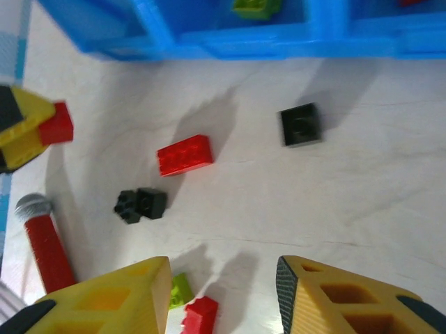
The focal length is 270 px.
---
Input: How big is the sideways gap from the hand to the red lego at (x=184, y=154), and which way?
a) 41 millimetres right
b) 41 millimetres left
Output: b
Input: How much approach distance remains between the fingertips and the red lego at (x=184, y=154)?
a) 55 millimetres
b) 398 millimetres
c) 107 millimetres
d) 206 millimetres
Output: d
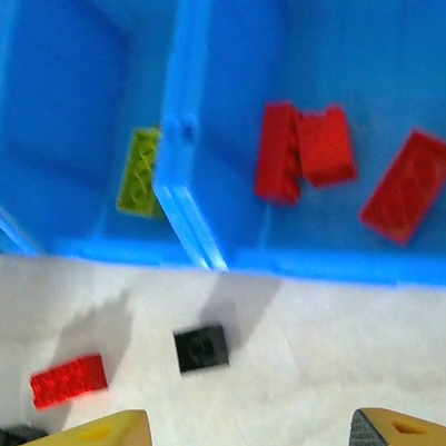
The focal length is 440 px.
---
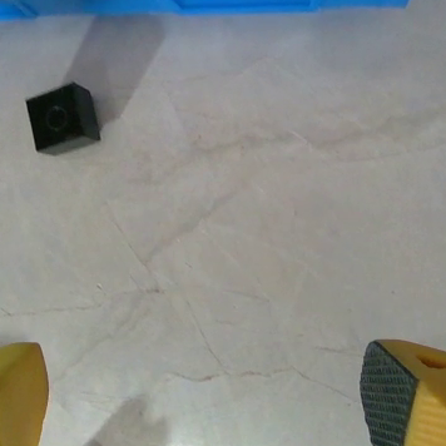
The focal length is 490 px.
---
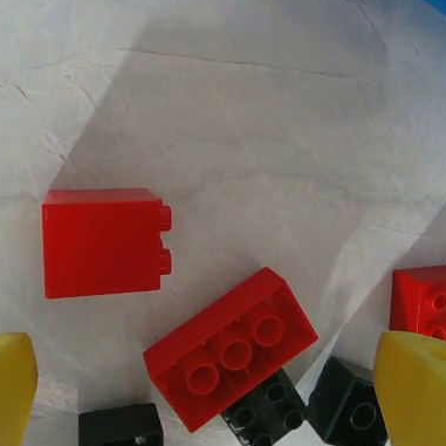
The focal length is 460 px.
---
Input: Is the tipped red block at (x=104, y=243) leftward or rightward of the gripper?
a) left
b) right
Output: a
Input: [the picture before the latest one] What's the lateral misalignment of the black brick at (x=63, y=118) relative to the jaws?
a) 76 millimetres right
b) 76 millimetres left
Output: b
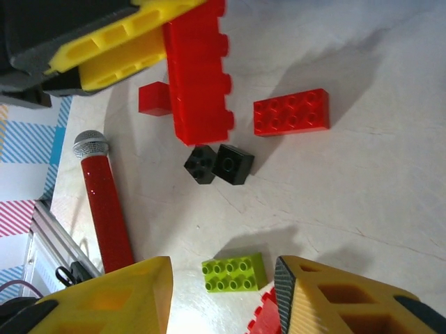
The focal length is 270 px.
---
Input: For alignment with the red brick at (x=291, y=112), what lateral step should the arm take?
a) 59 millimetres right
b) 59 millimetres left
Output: a
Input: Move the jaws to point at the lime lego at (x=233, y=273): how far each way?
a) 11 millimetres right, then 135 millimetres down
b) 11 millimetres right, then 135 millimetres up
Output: a
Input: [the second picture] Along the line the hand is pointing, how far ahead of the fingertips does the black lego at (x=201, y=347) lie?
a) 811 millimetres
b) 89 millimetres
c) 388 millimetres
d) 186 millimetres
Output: d
